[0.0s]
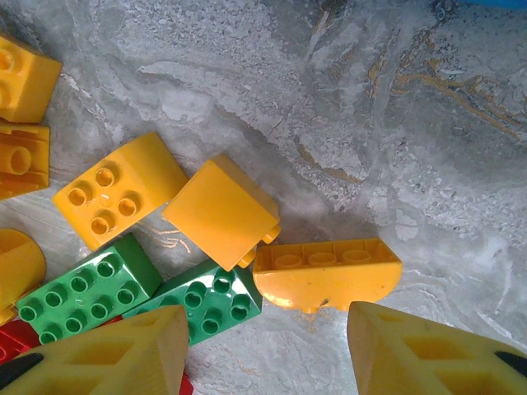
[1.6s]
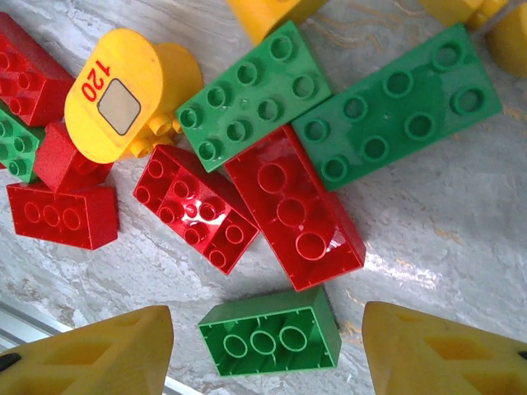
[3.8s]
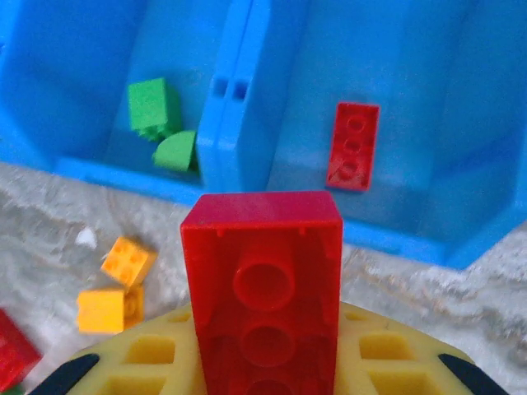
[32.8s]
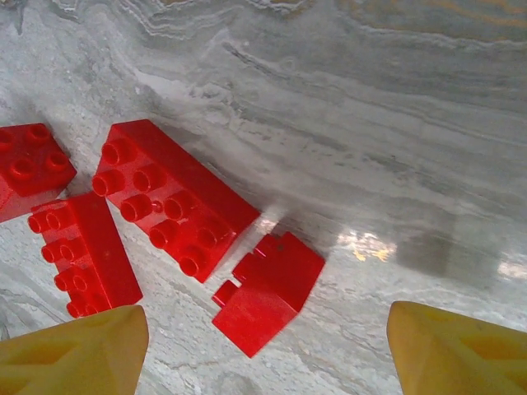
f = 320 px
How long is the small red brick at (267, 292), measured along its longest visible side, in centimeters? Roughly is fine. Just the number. 4
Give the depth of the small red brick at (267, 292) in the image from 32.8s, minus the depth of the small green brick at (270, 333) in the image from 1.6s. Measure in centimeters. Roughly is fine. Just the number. -5
